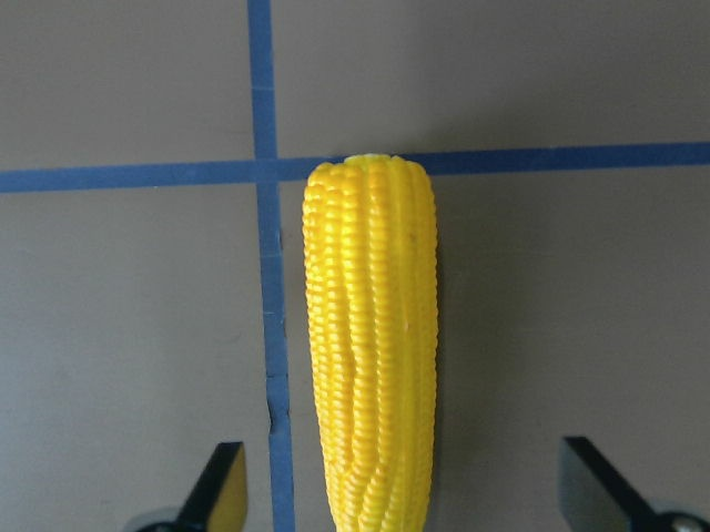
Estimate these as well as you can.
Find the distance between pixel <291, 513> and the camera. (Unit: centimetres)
23.9 centimetres, roughly.
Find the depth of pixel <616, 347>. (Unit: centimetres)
Roughly 22.8 centimetres from the viewpoint.
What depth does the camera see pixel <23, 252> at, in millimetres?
Estimated at 228 millimetres.
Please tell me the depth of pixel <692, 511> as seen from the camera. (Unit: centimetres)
It's roughly 23.5 centimetres from the lens.
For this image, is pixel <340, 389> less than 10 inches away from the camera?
yep
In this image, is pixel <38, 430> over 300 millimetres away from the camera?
nope
